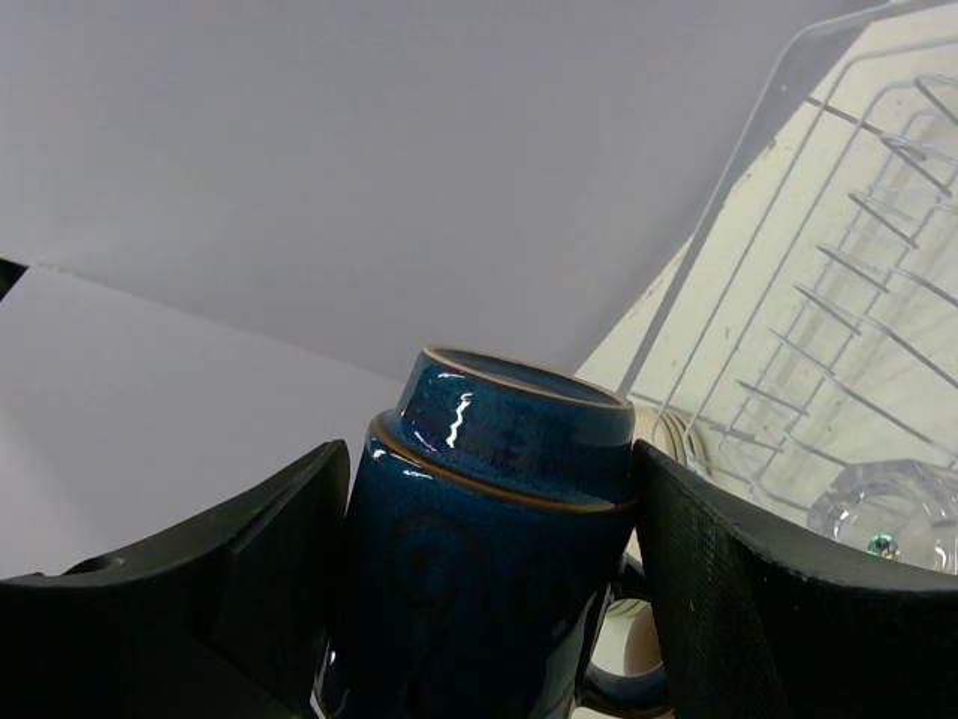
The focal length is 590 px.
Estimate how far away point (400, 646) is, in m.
0.11
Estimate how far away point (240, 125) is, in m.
0.70
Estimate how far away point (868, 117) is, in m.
0.45
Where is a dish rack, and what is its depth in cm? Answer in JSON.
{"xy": [800, 343], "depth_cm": 45.2}
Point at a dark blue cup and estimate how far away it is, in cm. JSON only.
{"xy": [490, 516], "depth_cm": 10.9}
